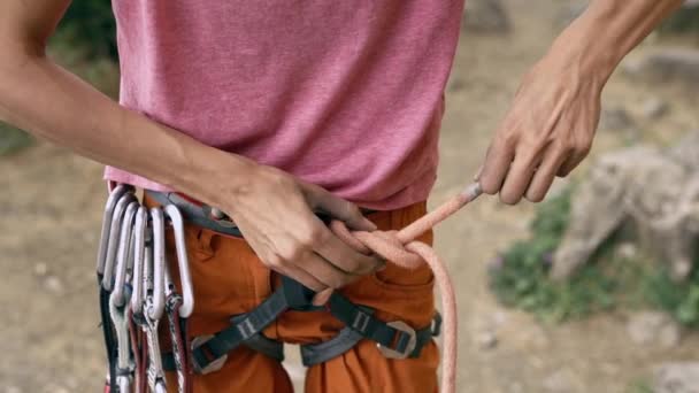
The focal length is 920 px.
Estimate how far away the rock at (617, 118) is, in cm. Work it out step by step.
Edges: (600, 120), (633, 120)
Actual size ~ 15.4 cm
Size in the image = 633 - 600 = 33 px
Depth = focal length * actual size / size in the image = 920 * 15.4 / 33 = 429.3 cm
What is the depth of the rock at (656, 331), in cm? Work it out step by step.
Edges: (626, 325), (680, 332)
Actual size ~ 17.3 cm
Size in the image = sqrt((680 - 626)**2 + (332 - 325)**2) = 54 px
Depth = focal length * actual size / size in the image = 920 * 17.3 / 54 = 294.7 cm
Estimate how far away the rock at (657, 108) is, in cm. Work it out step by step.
Edges: (643, 108), (668, 108)
Actual size ~ 12.5 cm
Size in the image = 668 - 643 = 25 px
Depth = focal length * actual size / size in the image = 920 * 12.5 / 25 = 460.0 cm
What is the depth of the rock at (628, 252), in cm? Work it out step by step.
Edges: (616, 252), (637, 252)
Actual size ~ 7.2 cm
Size in the image = 637 - 616 = 21 px
Depth = focal length * actual size / size in the image = 920 * 7.2 / 21 = 315.4 cm
